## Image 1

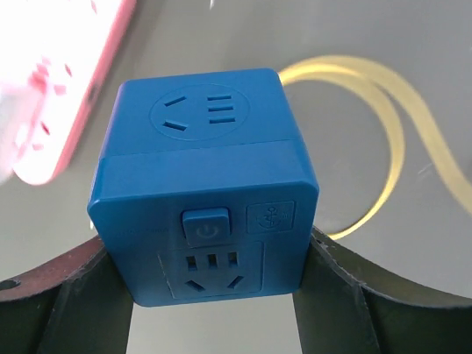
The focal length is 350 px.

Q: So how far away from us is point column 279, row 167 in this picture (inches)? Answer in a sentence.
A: It's 3.4 inches away.
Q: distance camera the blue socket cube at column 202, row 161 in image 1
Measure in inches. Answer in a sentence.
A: Its depth is about 3.5 inches.
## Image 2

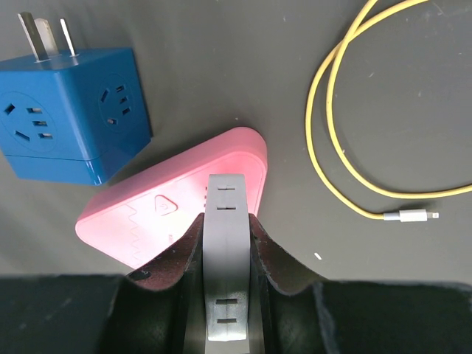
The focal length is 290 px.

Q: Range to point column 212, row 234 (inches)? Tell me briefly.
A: Close to 4.0 inches.
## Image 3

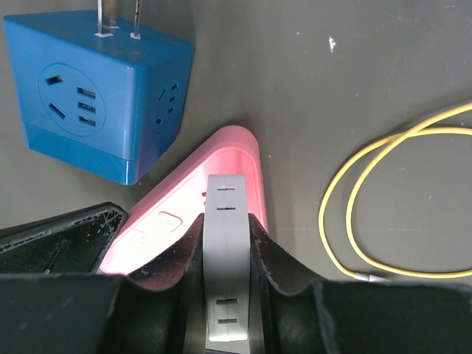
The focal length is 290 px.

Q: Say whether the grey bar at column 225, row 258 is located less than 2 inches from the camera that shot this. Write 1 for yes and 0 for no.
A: 0
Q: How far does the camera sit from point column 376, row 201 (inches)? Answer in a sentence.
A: The depth is 7.0 inches.
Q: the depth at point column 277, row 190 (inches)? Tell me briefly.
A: Maybe 7.5 inches.
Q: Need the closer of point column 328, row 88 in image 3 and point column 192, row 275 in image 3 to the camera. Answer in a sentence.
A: Point column 192, row 275 in image 3 is the nearer one.
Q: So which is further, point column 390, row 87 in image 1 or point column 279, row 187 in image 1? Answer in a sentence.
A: That's point column 390, row 87 in image 1.
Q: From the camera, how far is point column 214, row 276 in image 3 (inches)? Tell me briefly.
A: About 3.2 inches.
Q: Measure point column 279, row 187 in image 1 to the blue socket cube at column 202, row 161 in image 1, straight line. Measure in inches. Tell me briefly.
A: About 0.8 inches, straight-line.
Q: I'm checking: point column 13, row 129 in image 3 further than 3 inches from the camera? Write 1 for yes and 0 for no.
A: 1
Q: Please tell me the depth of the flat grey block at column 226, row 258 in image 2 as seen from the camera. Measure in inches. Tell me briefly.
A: Depth: 3.6 inches.
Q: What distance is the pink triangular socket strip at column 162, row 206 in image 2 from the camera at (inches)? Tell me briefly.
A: About 6.7 inches from the camera.
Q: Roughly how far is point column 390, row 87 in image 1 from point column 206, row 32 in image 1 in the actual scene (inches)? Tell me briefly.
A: Straight line: 5.0 inches.
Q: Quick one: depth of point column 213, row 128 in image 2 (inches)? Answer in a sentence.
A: That's 7.2 inches.
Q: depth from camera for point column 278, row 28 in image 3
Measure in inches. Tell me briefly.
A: Close to 5.5 inches.
